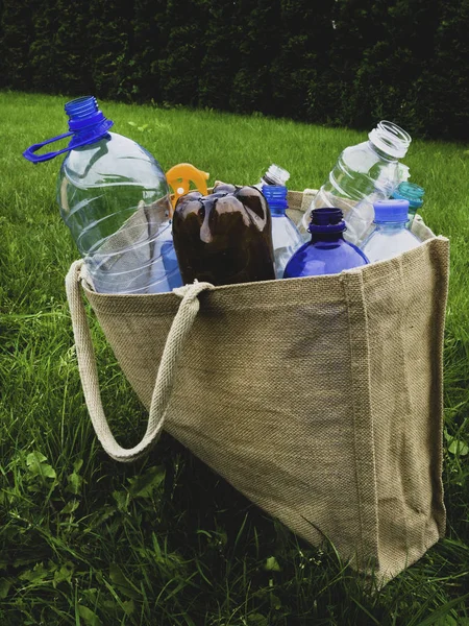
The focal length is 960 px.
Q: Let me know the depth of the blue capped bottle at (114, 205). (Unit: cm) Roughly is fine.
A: Approx. 109 centimetres
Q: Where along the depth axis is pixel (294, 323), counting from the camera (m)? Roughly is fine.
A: Approx. 0.86 metres
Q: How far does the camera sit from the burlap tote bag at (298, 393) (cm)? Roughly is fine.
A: Approx. 89 centimetres
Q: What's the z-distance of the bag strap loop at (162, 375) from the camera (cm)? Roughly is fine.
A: Approx. 87 centimetres
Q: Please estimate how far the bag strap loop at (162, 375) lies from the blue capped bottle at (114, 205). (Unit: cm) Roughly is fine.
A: Approx. 30 centimetres
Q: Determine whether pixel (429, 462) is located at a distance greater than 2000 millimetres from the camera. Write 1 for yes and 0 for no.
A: 0
